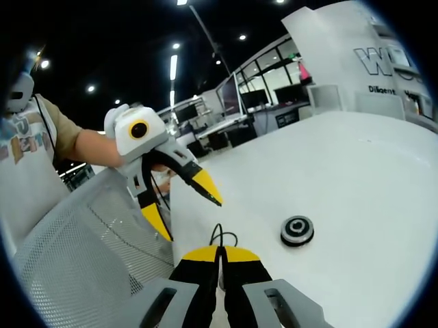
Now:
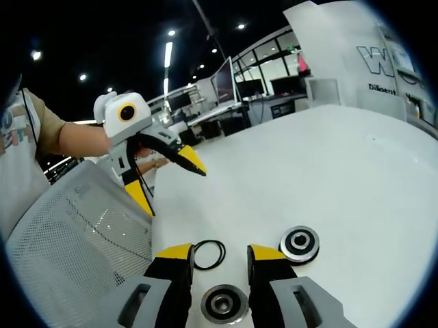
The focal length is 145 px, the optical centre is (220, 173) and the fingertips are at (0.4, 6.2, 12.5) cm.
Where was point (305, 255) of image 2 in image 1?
[302, 237]
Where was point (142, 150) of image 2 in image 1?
[158, 166]
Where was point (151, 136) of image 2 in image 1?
[166, 154]
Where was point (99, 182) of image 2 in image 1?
[117, 190]
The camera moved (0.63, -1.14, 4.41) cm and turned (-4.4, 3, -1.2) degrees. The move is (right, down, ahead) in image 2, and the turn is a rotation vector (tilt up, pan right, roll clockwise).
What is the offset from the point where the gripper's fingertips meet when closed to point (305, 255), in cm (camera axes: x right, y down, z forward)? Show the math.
Same point in image 1: (302, 237)
Lens distortion: too large to triangulate
Depth by eye ≈ 9.9 cm
Right of the camera ≈ 7.7 cm
Down from the camera ≈ 7.4 cm
Offset = (right, down, depth) - fingertips = (7.7, 7.4, 9.9) - (0.4, 6.2, 12.5) = (7.3, 1.2, -2.6) cm
Between the fingers? no
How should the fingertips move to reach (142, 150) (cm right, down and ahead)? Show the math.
Same point in image 1: (158, 166)
Lens distortion: too large to triangulate
Depth by eye ≈ 22.4 cm
Right of the camera ≈ -13.7 cm
Down from the camera ≈ -4.0 cm
Offset = (right, down, depth) - fingertips = (-13.7, -4.0, 22.4) - (0.4, 6.2, 12.5) = (-14.1, -10.2, 9.9) cm
Between the fingers? no
